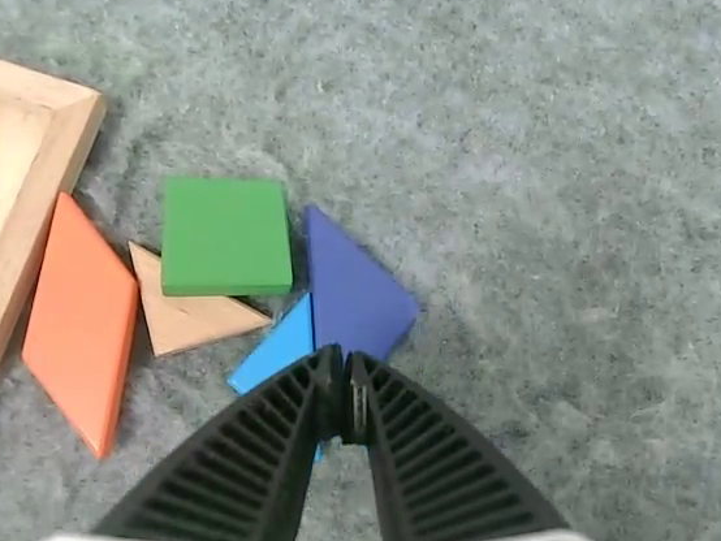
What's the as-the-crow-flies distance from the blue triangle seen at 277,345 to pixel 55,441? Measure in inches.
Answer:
Estimated: 2.5 in.
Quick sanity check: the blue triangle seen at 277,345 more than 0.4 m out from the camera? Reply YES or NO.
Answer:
NO
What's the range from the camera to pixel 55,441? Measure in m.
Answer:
Pixel 55,441 sits about 0.162 m away.
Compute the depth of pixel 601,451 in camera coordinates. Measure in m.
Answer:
0.180 m or so.
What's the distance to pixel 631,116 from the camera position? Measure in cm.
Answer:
Its depth is about 21.5 cm.
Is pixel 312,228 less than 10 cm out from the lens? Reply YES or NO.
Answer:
NO
